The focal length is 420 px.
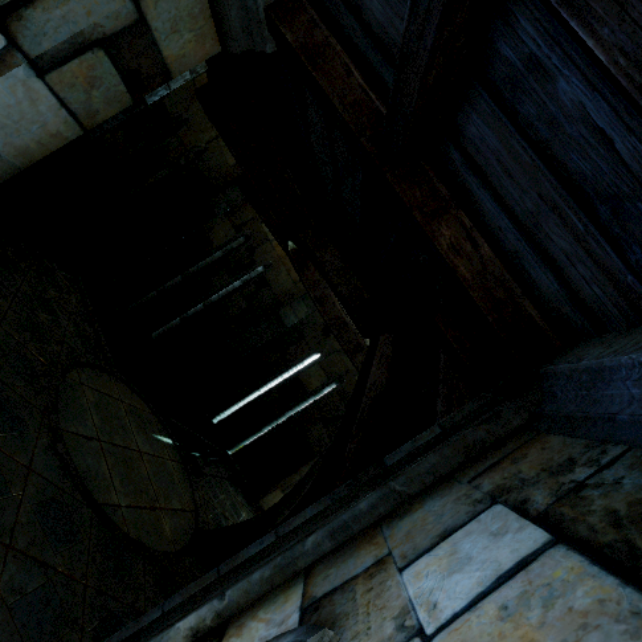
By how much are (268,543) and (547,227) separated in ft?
7.12

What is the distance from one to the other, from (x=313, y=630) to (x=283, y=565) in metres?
0.78

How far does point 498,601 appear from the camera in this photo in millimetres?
1035

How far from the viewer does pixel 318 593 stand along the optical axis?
1705 mm

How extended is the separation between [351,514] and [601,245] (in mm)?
1675

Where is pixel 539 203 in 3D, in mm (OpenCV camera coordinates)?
(1012, -542, 2027)

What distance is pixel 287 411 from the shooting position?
1090cm

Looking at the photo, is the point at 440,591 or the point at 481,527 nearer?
the point at 440,591

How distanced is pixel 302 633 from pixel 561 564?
0.84 meters

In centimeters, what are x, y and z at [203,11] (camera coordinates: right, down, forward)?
(-79, -205, 288)

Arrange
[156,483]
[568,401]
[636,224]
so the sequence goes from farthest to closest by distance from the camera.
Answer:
[156,483]
[568,401]
[636,224]

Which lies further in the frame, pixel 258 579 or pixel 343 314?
pixel 343 314

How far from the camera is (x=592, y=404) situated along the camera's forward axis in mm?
1750

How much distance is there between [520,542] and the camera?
1220mm

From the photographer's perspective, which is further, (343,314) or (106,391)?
(343,314)

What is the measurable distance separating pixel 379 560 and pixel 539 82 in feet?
6.40

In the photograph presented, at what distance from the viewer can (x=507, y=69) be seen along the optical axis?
1.77 metres

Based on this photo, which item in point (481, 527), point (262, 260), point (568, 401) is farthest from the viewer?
point (262, 260)

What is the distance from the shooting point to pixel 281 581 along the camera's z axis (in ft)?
6.76

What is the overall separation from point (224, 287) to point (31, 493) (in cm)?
695

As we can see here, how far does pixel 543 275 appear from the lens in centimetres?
231

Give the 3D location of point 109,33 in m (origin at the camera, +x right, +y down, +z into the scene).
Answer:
(-1.31, -1.76, 2.64)

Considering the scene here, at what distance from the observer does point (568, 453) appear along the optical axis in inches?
62.4
